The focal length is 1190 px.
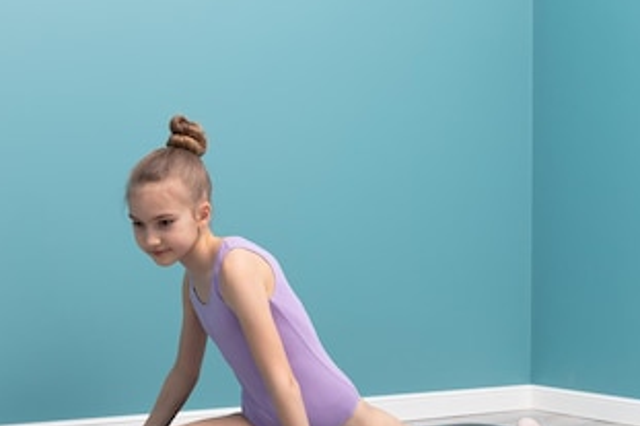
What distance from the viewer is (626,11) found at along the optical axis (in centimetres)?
323

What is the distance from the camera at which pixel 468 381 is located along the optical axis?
3370 millimetres

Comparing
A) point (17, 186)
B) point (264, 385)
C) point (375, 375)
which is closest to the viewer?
point (264, 385)

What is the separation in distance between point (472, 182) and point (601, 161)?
13.9 inches

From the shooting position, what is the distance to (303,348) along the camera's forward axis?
2.15m

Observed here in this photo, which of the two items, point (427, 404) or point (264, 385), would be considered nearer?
point (264, 385)

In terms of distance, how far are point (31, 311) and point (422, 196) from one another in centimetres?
117

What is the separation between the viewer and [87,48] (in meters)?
2.76

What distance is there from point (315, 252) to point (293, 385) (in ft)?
3.55

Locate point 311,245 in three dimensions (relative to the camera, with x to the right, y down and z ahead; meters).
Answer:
(-0.02, 0.09, 3.07)

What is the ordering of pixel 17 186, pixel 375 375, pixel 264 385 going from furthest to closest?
pixel 375 375 > pixel 17 186 > pixel 264 385

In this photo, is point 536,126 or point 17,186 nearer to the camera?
point 17,186

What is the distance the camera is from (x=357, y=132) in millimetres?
3173

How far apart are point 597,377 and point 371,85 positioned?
1.01 metres

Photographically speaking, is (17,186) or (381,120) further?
(381,120)

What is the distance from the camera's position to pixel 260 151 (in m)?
2.99

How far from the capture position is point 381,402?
10.4ft

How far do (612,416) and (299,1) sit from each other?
138 cm

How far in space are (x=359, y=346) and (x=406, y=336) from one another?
164 millimetres

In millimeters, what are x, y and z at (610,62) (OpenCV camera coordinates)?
(774, -399, 3270)

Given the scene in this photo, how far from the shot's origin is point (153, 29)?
2847mm

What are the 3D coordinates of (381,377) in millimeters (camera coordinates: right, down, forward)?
(166, 443, 3188)

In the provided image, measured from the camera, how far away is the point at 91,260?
2.73m
